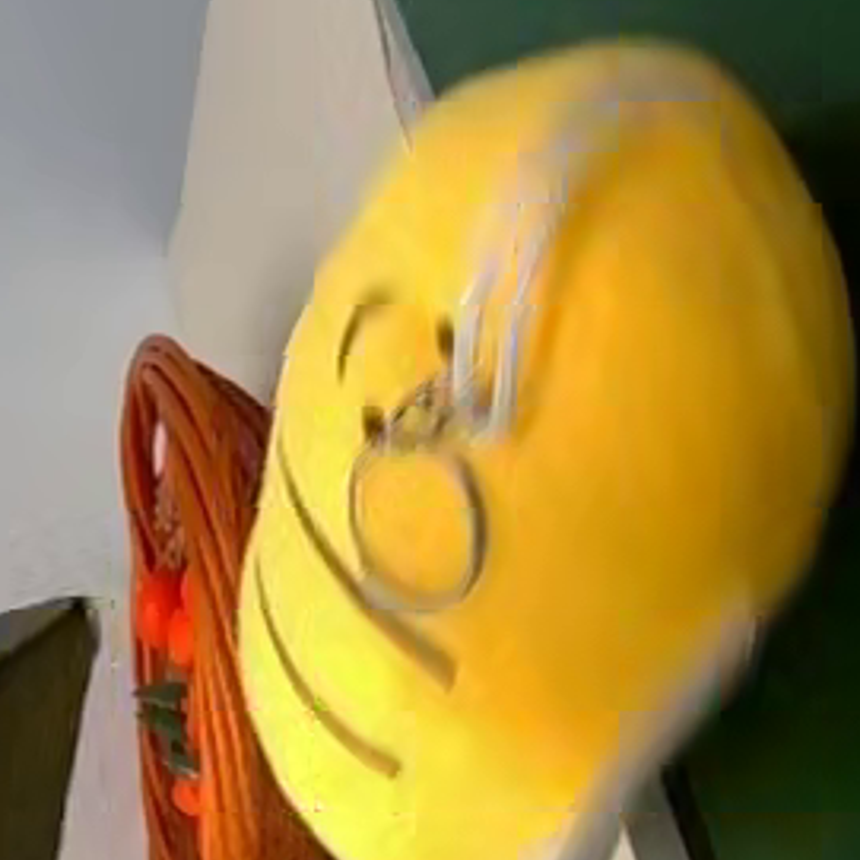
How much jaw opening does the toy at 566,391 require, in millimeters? About 57 millimeters.
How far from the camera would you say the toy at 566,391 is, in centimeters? About 10.6 centimeters.
